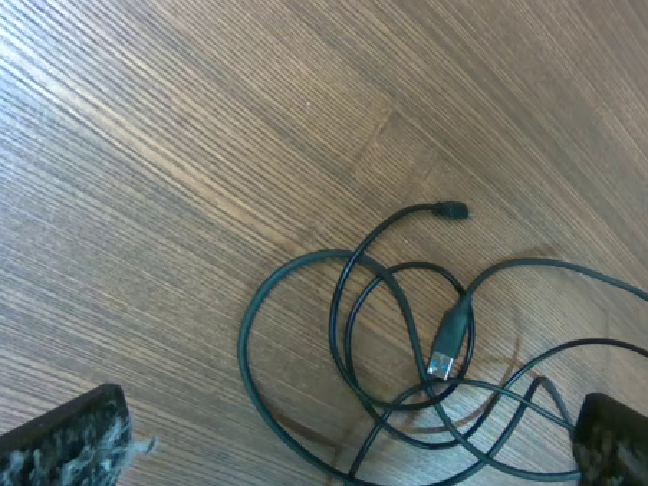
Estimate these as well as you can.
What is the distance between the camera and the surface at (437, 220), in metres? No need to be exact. 0.26 m
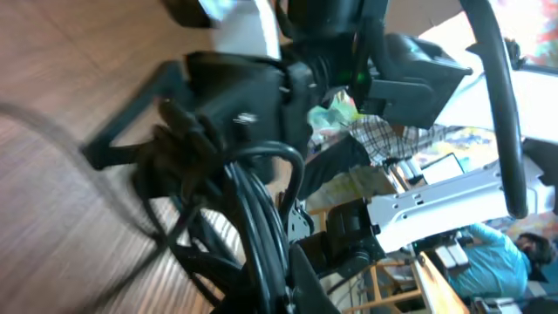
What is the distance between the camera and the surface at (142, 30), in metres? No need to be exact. 0.44 m
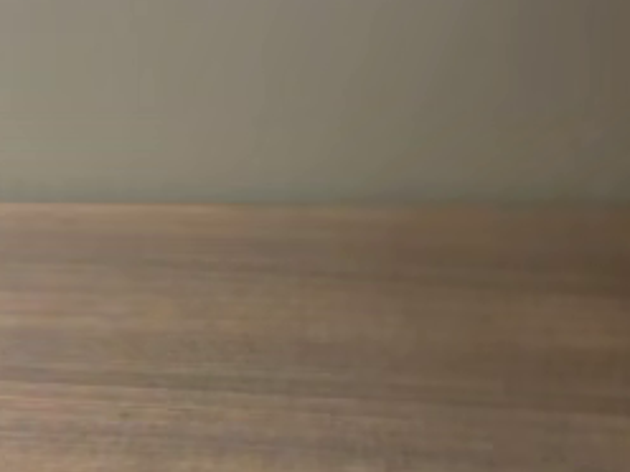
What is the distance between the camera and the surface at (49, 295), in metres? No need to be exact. 0.49 m
